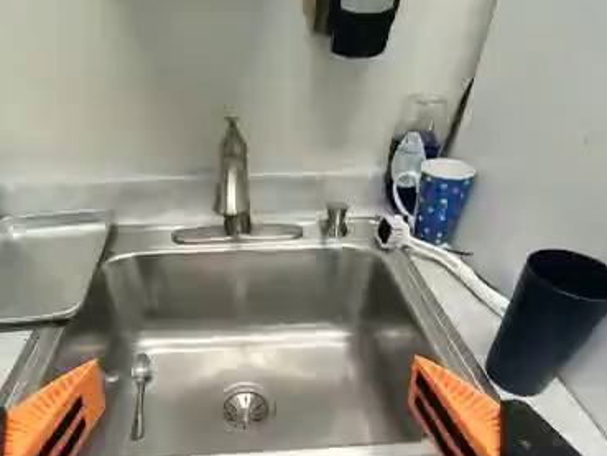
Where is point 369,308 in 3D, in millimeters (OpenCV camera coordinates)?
(128, 160, 780)

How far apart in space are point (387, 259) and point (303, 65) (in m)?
0.381

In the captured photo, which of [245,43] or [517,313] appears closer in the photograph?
[517,313]

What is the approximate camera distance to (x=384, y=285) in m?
0.727

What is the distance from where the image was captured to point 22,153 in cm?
71.2

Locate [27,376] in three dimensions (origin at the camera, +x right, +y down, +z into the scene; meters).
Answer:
(-0.362, 0.193, 0.454)

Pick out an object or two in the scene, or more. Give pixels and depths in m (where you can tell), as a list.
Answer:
- drain [245, 407]: 0.681 m
- blue patterned cup [443, 204]: 0.731 m
- sink [254, 313]: 0.801 m
- spoon [140, 376]: 0.690 m
- metal tray [18, 274]: 0.619 m
- faucet [234, 181]

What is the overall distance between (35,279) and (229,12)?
552mm

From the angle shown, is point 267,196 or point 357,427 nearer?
point 357,427

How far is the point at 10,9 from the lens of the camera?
1.972ft

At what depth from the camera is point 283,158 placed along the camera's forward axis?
0.833 meters

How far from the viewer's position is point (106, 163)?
76.3cm

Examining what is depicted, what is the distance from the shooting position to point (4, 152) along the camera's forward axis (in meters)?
0.702

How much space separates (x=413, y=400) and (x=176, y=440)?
0.581 meters

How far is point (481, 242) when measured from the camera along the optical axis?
2.348ft

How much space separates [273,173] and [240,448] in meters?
0.525

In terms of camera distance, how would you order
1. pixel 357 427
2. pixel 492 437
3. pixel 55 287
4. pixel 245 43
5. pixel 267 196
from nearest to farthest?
pixel 492 437 → pixel 55 287 → pixel 357 427 → pixel 245 43 → pixel 267 196

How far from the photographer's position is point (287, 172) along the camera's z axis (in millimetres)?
837
